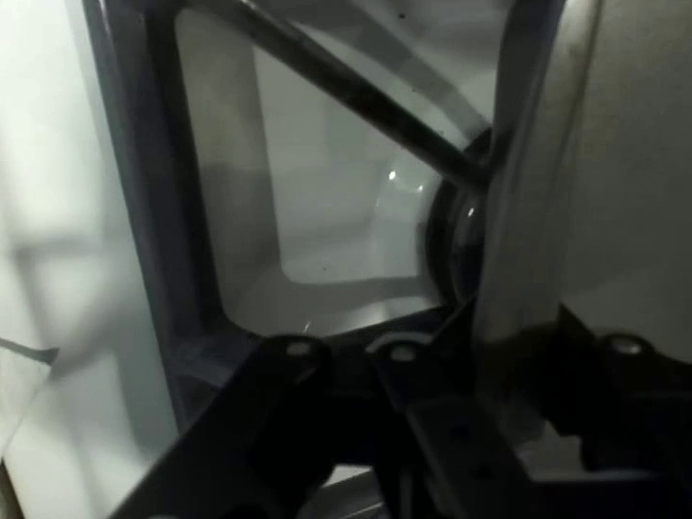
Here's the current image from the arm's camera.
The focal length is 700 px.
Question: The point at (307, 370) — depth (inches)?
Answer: 4.7 inches.

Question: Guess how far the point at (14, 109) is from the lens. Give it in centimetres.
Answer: 15.7 centimetres.

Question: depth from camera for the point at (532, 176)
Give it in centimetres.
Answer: 12.0 centimetres.

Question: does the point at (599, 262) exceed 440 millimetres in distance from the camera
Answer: Nope.

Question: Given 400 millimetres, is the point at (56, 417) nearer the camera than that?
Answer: Yep.

